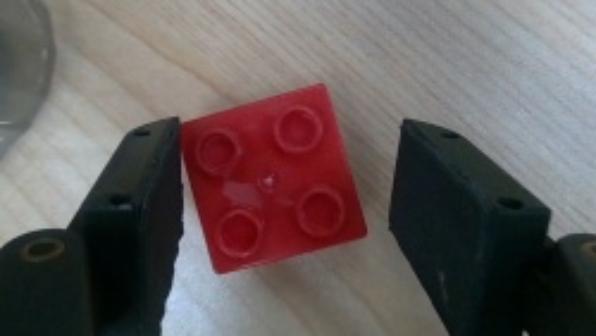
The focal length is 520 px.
Give me the depth of the small red four-stud brick located at [277, 179]. (Unit: centimetres) Use a full sentence. -> From the lens, the small red four-stud brick located at [277, 179] is about 11.0 cm away.
How far is the surface at [170, 86] from me, looking through this camera? (Unit: centimetres) Use a full sentence. -> Along the camera's viewing axis, the surface at [170, 86] is 12.2 cm out.
The surface at [361, 86] — depth? (Unit: centimetres) Use a full sentence. -> From the viewpoint of this photo, the surface at [361, 86] is 12.2 cm away.
Say whether the surface at [387, 153] is located less than 10 cm from the camera that shot this. (Y/N) -> N
Please report the distance between the lens and the surface at [284, 158]. (Unit: centimetres) Use a full sentence. -> The z-distance from the camera to the surface at [284, 158] is 10.9 cm.
